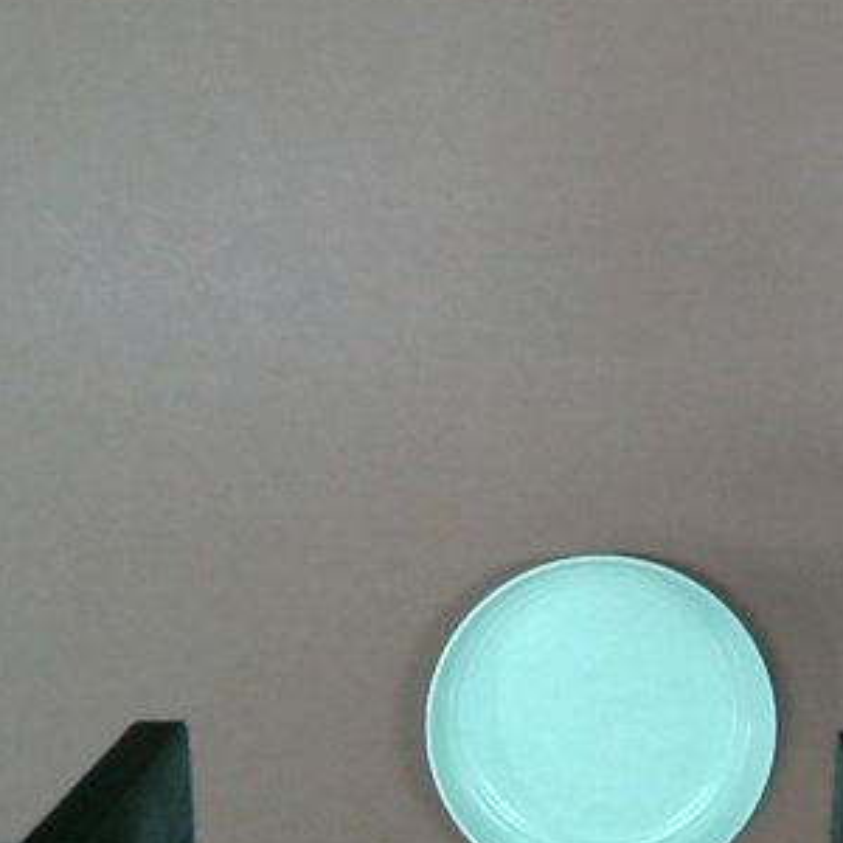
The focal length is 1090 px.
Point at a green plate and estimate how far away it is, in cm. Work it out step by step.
Pixel: (602, 726)
Edges: (428, 727), (774, 727)
Span in the image = 774 - 428 = 346 px
Physical span ≈ 19.8 cm
Distance = focal length × physical span / span in the image = 1090 × 19.8 / 346 = 62.4 cm
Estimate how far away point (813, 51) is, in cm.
63.1
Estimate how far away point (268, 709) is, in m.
0.640
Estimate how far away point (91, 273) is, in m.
0.629
